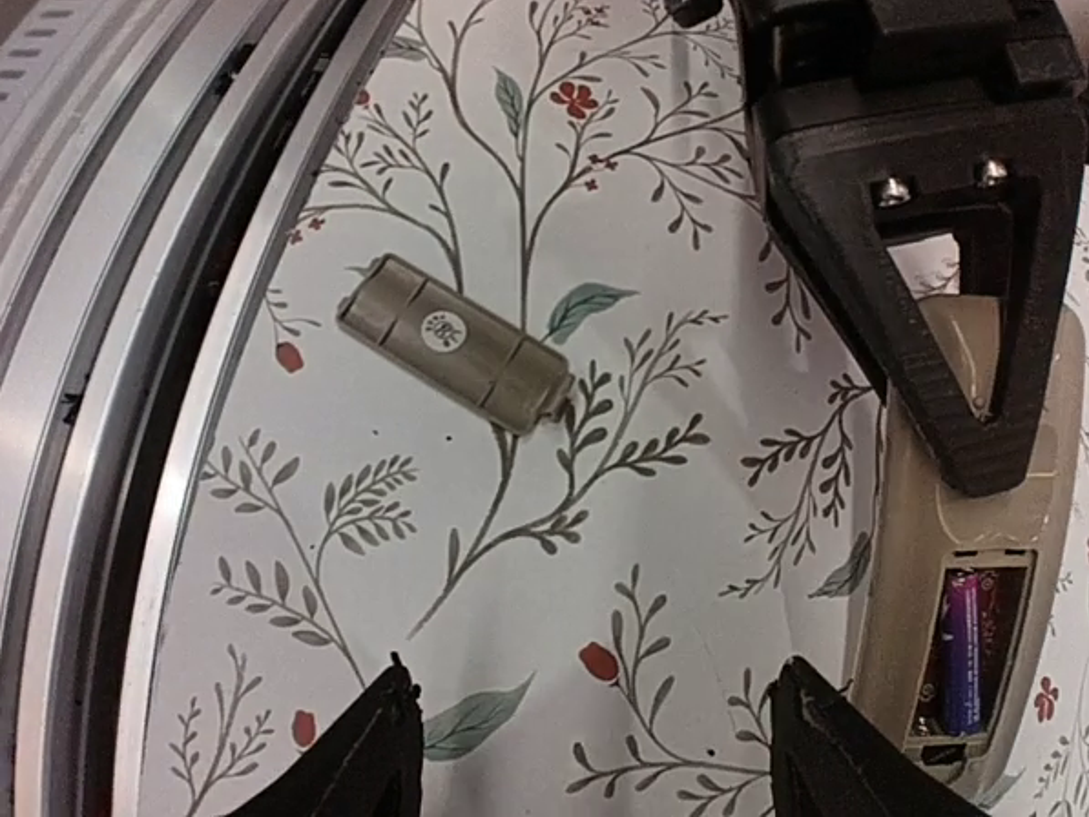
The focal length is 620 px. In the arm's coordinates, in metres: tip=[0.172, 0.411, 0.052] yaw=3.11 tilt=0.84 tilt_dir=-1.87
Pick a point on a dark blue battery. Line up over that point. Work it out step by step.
Dark blue battery: pixel (962, 597)
Spot straight below the gripper: (541, 668)
Offset right in the picture ≈ 0.084 m
Offset up in the picture ≈ 0.010 m
Picture right, in the arm's axes = (cos(yaw), sin(yaw)) = (cos(3.11), sin(3.11)) = (-1.000, 0.032)
Picture up, in the arm's axes = (-sin(yaw), cos(yaw)) = (-0.032, -1.000)
Move = offset right × picture right + offset up × picture up = 0.084 × (-1.000, 0.032) + 0.010 × (-0.032, -1.000) = (-0.084, -0.007) m
Goal = tip + move = (0.172, 0.411) + (-0.084, -0.007) = (0.088, 0.404) m
Length of the move = √((-0.084)² + (-0.007)²) = 0.084 m
Lined up already (within 0.02 m)? 0.084 ≥ 0.02, so no
